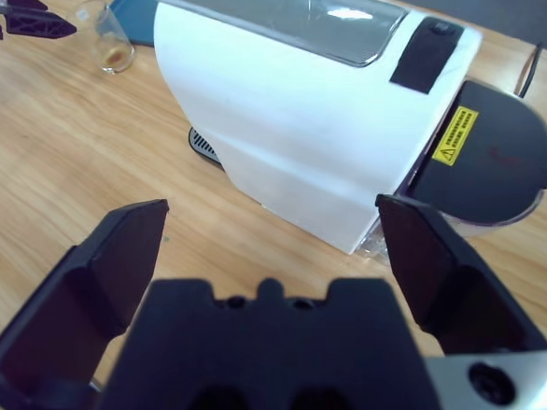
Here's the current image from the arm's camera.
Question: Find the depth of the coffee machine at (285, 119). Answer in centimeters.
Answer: 17.5 centimetres, roughly.

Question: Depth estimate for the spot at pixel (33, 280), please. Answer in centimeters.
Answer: Around 35.1 centimetres.

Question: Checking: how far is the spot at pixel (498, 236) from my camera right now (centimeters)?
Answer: It's about 30.9 centimetres away.

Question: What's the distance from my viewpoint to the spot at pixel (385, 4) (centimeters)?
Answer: Estimated at 15.5 centimetres.

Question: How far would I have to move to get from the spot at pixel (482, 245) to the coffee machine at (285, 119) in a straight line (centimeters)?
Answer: Straight line: 28.0 centimetres.

